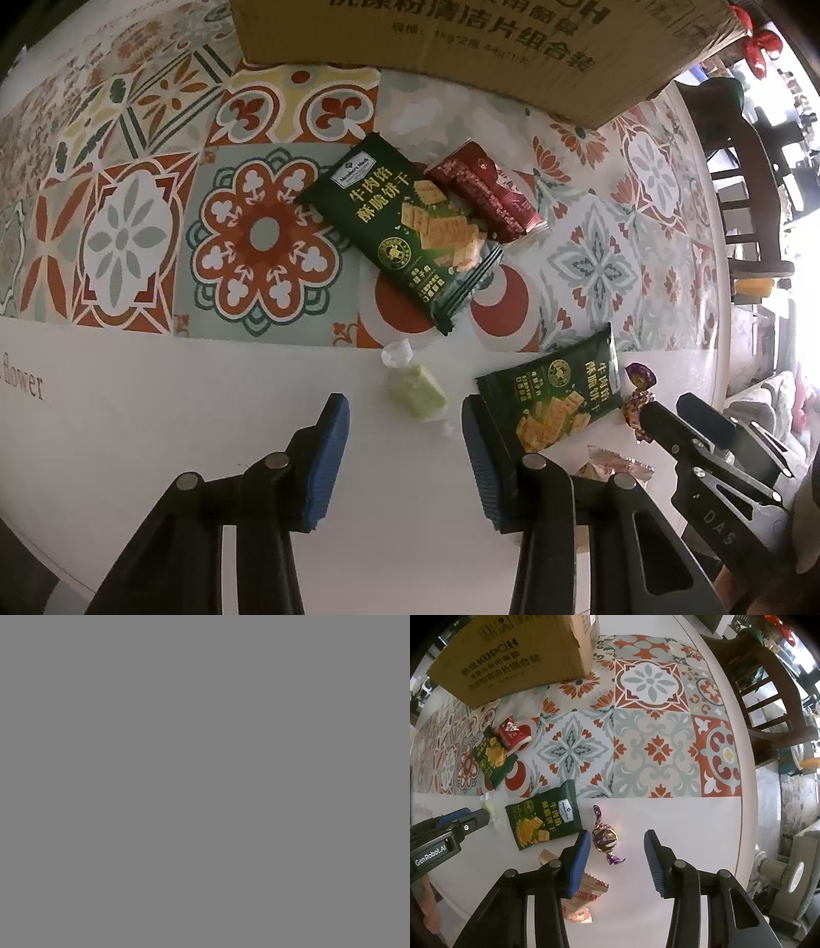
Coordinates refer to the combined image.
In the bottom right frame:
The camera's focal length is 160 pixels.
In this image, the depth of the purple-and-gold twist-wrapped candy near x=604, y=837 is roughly 0.130 m.
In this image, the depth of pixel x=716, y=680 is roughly 0.161 m.
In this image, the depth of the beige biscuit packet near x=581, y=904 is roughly 0.106 m.
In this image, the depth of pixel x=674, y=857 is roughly 0.079 m.
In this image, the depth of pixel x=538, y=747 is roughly 0.156 m.
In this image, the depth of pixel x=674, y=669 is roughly 0.163 m.
